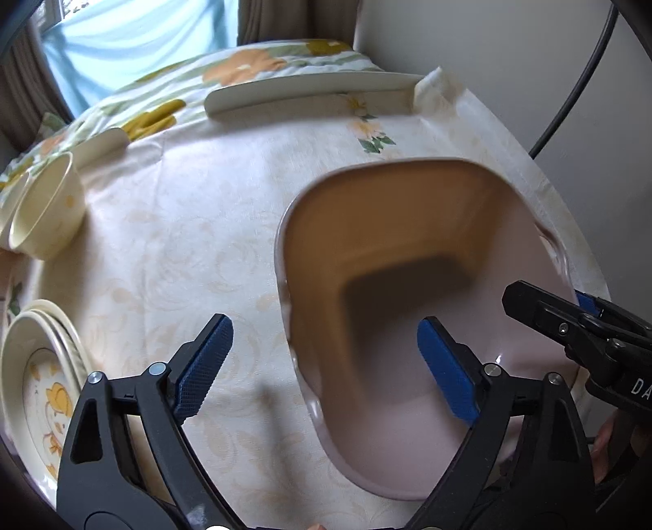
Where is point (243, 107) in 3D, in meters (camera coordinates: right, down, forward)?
(-0.089, -0.154, 0.228)

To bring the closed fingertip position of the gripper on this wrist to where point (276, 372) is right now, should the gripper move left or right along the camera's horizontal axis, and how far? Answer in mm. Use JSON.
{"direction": "left", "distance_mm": 27}

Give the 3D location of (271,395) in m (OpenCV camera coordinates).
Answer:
(-0.030, 0.079, 0.117)

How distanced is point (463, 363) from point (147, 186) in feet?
0.847

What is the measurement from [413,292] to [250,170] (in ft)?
0.509

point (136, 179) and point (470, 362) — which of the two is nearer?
point (470, 362)

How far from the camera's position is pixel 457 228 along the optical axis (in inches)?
6.00

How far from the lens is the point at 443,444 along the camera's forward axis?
4.02 inches

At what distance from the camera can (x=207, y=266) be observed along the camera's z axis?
0.151 meters

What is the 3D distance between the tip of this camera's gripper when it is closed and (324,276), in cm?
2.4

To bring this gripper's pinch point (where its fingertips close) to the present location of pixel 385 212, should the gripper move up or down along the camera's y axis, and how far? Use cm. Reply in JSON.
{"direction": "up", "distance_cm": 5.6}

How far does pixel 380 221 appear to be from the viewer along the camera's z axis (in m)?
0.139

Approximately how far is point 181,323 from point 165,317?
0.013 meters

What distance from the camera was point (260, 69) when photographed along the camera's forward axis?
2.154 feet

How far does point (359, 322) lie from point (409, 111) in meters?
0.245

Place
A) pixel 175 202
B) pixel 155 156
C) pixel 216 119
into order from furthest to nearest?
pixel 216 119
pixel 155 156
pixel 175 202

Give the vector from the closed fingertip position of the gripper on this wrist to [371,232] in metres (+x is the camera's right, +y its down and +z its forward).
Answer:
(0.026, -0.045, 0.013)

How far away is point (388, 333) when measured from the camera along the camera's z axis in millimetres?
137

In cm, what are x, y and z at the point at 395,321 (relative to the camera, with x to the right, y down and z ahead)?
(4.0, 4.2, 14.0)

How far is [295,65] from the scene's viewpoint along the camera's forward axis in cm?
68.7

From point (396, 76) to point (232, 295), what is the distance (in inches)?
11.38

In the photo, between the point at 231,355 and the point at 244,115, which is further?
the point at 244,115

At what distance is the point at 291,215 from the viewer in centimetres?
9.6

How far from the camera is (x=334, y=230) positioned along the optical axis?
0.131 m

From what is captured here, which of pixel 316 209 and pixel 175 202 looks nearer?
pixel 316 209

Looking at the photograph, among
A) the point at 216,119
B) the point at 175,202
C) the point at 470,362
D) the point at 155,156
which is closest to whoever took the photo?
the point at 470,362

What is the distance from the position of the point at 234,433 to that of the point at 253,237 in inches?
4.88
